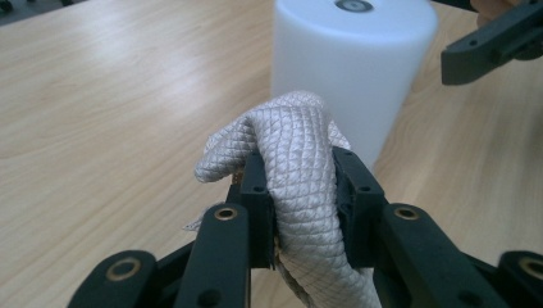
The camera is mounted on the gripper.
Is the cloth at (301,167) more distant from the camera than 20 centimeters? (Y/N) N
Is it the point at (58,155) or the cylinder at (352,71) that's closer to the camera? The cylinder at (352,71)
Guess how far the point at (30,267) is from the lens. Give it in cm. Approximately 16.8 centimeters
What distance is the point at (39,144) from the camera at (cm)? Approximately 23.1 centimeters
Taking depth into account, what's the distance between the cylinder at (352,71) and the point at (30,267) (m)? Approximately 0.217 meters
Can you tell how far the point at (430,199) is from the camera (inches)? Approximately 8.2 inches
